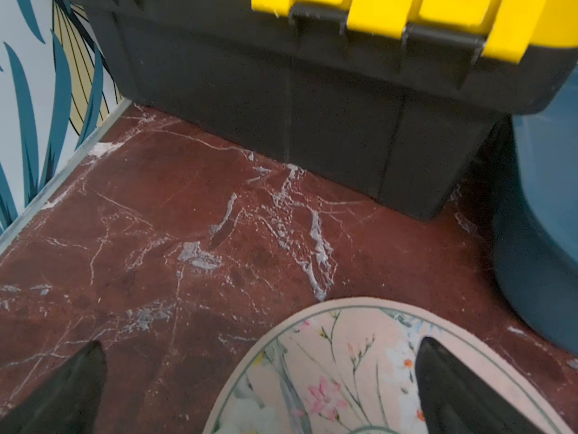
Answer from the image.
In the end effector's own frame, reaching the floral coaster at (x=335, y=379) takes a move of 4.0 centimeters right, 7.6 centimeters down and 3.8 centimeters forward.
